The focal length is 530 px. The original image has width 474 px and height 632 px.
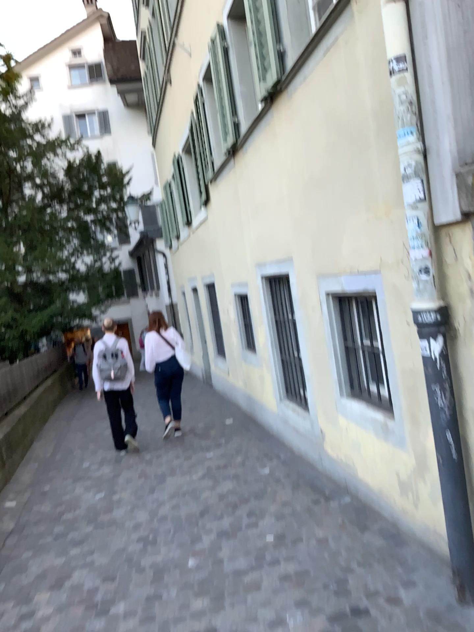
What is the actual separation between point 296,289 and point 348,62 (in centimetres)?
195

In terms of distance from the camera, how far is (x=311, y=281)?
13.3 feet

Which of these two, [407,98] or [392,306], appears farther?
[392,306]

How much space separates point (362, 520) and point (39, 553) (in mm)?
2353

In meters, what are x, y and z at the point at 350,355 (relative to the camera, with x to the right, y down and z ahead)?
(0.82, 0.33, 3.80)

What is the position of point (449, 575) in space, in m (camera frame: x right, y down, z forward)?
(1.01, 1.26, 2.51)

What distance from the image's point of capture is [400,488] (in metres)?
3.13

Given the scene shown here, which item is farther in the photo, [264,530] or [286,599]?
[264,530]

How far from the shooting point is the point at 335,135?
320 cm

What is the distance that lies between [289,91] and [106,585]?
350 cm

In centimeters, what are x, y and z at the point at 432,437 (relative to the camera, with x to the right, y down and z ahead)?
(90, 59, 243)

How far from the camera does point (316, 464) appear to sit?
452cm

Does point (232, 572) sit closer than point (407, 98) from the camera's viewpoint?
No

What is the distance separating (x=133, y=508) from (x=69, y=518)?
59 centimetres

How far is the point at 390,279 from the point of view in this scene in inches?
113

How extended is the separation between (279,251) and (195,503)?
224 cm

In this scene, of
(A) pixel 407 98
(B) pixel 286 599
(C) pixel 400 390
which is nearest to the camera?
(A) pixel 407 98

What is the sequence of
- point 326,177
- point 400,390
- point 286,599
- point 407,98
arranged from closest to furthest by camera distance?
point 407,98, point 286,599, point 400,390, point 326,177

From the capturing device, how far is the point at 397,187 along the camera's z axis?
2.60m

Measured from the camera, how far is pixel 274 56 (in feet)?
13.0

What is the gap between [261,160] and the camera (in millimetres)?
4781

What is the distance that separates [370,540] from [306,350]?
1691 mm

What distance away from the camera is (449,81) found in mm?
2104
